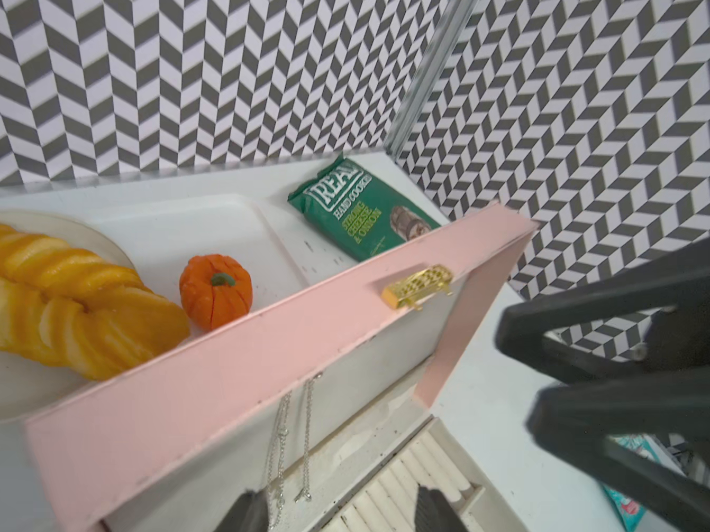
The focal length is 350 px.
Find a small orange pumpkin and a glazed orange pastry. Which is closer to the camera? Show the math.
Small orange pumpkin: pixel (215, 285), depth ≈ 34.6 cm
Glazed orange pastry: pixel (35, 296), depth ≈ 26.7 cm
Depths: 26.7 < 34.6
Closer to the camera: glazed orange pastry
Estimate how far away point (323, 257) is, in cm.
49.1
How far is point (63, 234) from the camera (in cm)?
34.6
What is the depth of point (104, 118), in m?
0.407
